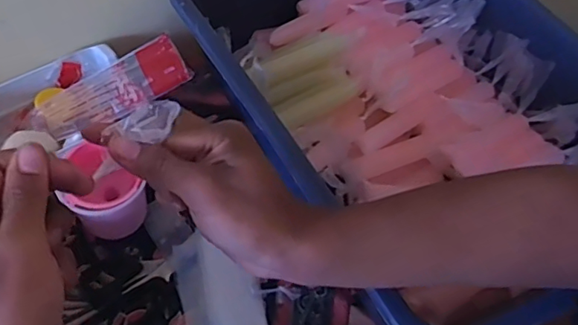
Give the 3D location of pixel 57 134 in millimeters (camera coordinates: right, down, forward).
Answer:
(-240, -29, 548)

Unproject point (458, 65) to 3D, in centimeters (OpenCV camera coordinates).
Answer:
(19.9, -11.6, 65.4)

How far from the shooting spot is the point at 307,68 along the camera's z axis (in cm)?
60.4

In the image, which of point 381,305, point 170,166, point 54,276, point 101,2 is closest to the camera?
point 54,276

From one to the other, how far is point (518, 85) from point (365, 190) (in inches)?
8.64

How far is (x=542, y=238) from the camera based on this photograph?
361mm

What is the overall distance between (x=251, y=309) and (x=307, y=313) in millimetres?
57

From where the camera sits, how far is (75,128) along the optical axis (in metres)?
0.550

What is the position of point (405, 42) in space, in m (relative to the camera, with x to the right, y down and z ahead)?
(0.137, -0.144, 0.653)

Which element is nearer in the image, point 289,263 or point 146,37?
point 289,263

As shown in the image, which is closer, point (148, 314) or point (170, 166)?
point (170, 166)

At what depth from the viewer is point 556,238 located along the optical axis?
0.359 m

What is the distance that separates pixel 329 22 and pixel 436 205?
1.238ft

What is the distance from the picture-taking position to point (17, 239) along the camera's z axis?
24.8cm

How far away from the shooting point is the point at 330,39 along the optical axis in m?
0.624

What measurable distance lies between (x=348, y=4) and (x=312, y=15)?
0.159 ft

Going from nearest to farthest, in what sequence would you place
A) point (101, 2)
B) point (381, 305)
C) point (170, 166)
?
point (170, 166) < point (381, 305) < point (101, 2)

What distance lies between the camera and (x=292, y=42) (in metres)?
0.672

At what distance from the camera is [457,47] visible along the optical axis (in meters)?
0.673

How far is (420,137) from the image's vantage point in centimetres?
62.1

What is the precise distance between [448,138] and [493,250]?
25.9 centimetres

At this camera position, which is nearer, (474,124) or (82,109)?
(82,109)

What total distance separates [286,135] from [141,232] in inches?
7.86
